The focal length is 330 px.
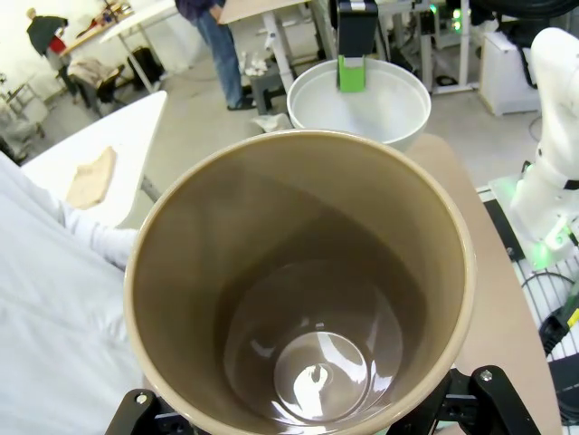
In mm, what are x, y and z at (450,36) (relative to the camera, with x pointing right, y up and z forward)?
(1405, 1620, 2303)

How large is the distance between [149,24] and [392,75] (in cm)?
302.9

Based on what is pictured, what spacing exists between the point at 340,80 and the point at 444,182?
1.121 ft

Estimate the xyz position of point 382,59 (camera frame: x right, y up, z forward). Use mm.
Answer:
(576, 1016, 1821)

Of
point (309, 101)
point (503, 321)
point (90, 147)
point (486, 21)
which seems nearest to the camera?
point (309, 101)

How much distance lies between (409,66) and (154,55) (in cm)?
250.6

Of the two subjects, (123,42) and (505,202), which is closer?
(505,202)

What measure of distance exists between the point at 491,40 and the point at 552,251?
1.62m

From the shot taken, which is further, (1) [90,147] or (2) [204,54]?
(2) [204,54]

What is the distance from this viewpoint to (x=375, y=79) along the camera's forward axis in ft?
0.90

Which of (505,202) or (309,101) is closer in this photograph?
(309,101)

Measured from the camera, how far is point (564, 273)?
495 mm

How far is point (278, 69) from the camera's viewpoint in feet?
5.90

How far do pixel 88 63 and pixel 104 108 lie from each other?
56.8cm

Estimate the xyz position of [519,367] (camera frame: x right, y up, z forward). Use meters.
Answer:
(0.302, -0.189, 0.327)

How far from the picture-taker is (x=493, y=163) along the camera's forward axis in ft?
5.40

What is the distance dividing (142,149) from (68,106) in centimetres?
399.8

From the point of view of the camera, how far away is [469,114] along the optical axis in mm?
1905

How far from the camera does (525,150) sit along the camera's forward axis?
5.360ft

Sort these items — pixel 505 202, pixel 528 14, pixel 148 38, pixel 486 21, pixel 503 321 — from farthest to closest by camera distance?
pixel 148 38 > pixel 486 21 > pixel 528 14 > pixel 505 202 > pixel 503 321

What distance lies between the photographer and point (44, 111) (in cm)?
367.8

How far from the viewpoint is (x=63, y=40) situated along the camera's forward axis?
3112mm

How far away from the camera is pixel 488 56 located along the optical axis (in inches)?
62.61
